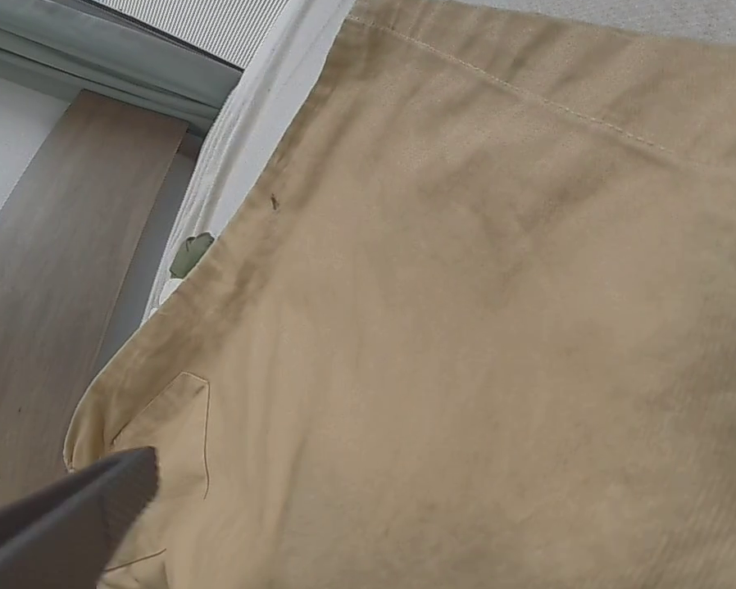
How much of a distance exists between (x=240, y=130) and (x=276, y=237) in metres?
0.365

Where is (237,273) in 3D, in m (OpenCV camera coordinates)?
(-0.082, -0.013, 0.261)

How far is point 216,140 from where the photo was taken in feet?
3.108

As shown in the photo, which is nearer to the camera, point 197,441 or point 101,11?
point 197,441

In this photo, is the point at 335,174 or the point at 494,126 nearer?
the point at 494,126

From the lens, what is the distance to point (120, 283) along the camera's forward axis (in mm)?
988

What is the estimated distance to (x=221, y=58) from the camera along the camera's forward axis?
1.145 m

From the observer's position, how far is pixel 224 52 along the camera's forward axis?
1.130m

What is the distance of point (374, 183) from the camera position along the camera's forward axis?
0.166 meters

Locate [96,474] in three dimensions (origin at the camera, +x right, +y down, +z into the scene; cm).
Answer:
(-5.4, 3.8, 7.4)

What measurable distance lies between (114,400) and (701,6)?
1.310ft

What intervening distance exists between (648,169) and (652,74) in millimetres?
22

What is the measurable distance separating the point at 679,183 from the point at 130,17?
147.2cm

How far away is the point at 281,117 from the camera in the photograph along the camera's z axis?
36.5cm

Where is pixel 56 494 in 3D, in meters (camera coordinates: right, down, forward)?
(-0.055, 0.038, 0.063)

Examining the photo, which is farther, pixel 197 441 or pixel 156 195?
pixel 156 195

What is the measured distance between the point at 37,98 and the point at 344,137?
59.68 inches

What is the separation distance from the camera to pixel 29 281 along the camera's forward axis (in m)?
0.861

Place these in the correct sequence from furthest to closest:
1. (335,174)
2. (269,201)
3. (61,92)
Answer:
(61,92)
(269,201)
(335,174)

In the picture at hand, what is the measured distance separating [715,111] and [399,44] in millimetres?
140

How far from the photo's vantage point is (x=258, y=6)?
1.002 meters

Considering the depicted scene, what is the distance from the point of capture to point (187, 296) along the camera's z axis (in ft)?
0.919

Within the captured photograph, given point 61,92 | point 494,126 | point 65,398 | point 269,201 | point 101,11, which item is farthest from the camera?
point 61,92
